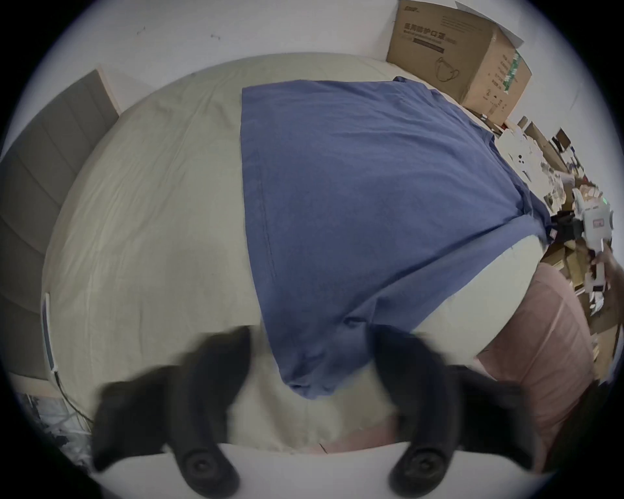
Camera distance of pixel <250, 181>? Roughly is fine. Along the camera's viewing axis, pixel <250, 181> is 17 cm out.
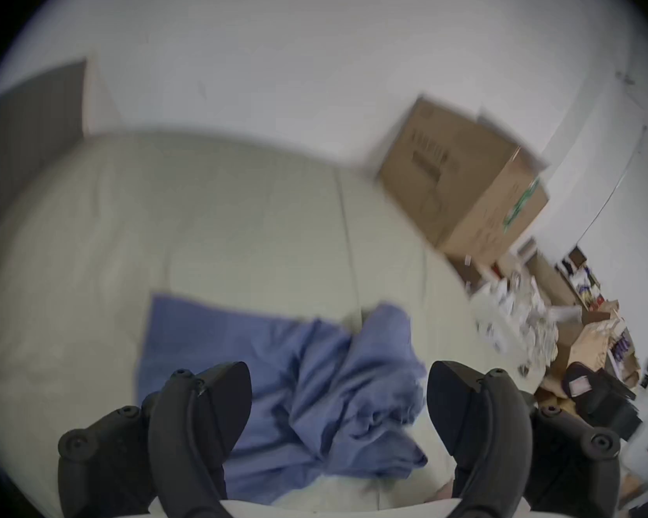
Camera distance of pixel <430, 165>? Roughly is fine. Along the camera's viewing axis, pixel <430, 165> is 80 cm out.
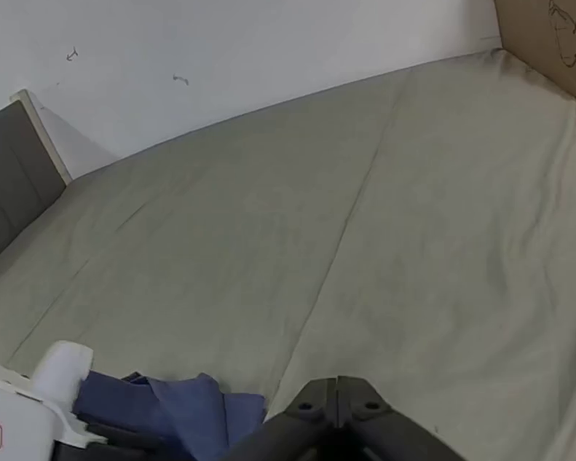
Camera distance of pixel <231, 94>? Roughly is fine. Along the camera's viewing axis, pixel <231, 94> is 118 cm out.
